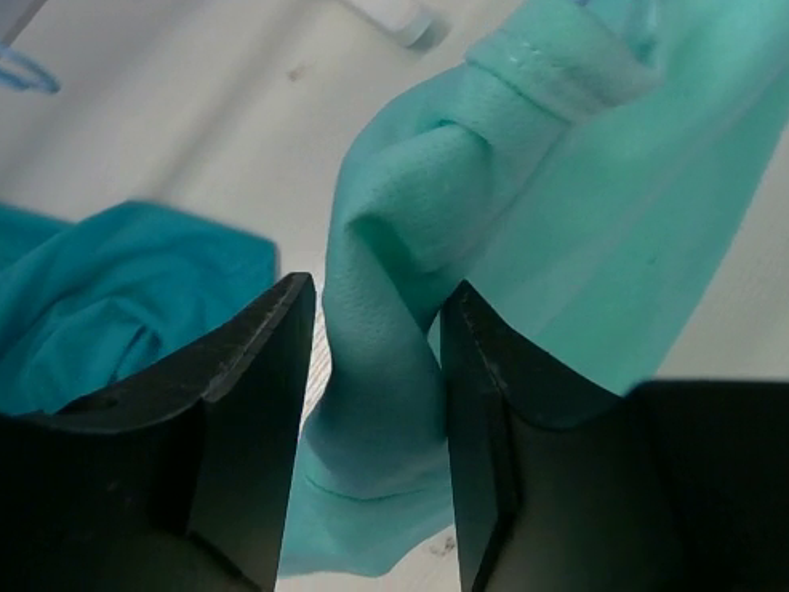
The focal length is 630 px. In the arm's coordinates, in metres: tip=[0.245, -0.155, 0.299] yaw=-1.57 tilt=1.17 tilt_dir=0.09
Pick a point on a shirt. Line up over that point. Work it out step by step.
Shirt: pixel (388, 306)
Where the gripper would land: (372, 288)
Offset right in the picture ≈ 0.009 m
Offset up in the picture ≈ -0.007 m
Picture right, in the arm's axes = (cos(yaw), sin(yaw)) = (cos(-1.57), sin(-1.57)) = (0.001, -1.000)
Picture up, in the arm's axes = (-sin(yaw), cos(yaw)) = (1.000, 0.001)
Move = offset right * picture right + offset up * picture up = 0.009 * (0.001, -1.000) + (-0.007) * (1.000, 0.001) = (-0.007, -0.009) m
Target = tip + move = (0.245, -0.155) + (-0.007, -0.009) = (0.238, -0.164) m
Length of the move = sqrt((-0.007)^2 + (-0.009)^2) = 0.011 m
Already lined up (within 0.02 m)? 0.011 < 0.02, so yes
